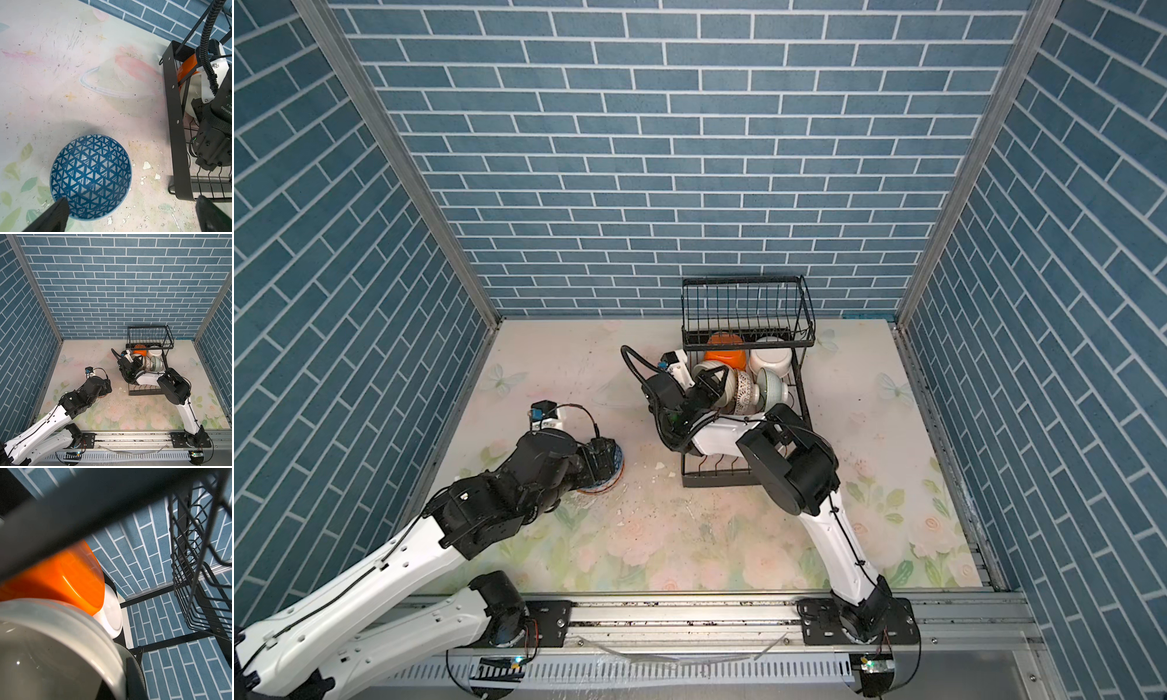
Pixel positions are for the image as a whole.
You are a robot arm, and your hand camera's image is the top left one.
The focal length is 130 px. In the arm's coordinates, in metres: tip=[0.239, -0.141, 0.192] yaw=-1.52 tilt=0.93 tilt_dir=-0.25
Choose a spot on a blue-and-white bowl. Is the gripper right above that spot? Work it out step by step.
Blue-and-white bowl: at (91, 176)
Going straight down, the gripper lands at: (99, 189)
Offset right in the picture: about -0.015 m
Offset up in the picture: about 0.020 m
Picture right, in the arm's axes = (cos(yaw), sin(yaw)) = (cos(-1.52), sin(-1.52)) = (0.051, -0.999)
Picture up, in the arm's axes = (-sin(yaw), cos(yaw)) = (0.999, 0.051)
Move = offset right * picture right + offset up * picture up = -0.015 * (0.051, -0.999) + 0.020 * (0.999, 0.051) = (0.019, 0.016) m
Target = tip + move = (0.239, -0.141) + (0.019, 0.016) = (0.258, -0.125) m
Length of the move = sqrt(0.019^2 + 0.016^2) = 0.025 m
Lined up (within 0.02 m)? 0.025 >= 0.02, so no
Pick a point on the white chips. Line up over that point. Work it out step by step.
White chips: at (146, 166)
Going straight down, the gripper lands at: (99, 189)
Offset right in the picture: about 0.108 m
Offset up in the picture: about 0.045 m
Picture right, in the arm's axes = (cos(yaw), sin(yaw)) = (cos(-1.52), sin(-1.52)) = (0.051, -0.999)
Picture up, in the arm's axes = (-sin(yaw), cos(yaw)) = (0.999, 0.051)
Move = offset right * picture right + offset up * picture up = 0.108 * (0.051, -0.999) + 0.045 * (0.999, 0.051) = (0.050, -0.106) m
Target = tip + move = (0.239, -0.141) + (0.050, -0.106) = (0.289, -0.247) m
Length of the move = sqrt(0.050^2 + (-0.106)^2) = 0.117 m
Lined up already (within 0.02 m)? 0.117 >= 0.02, so no
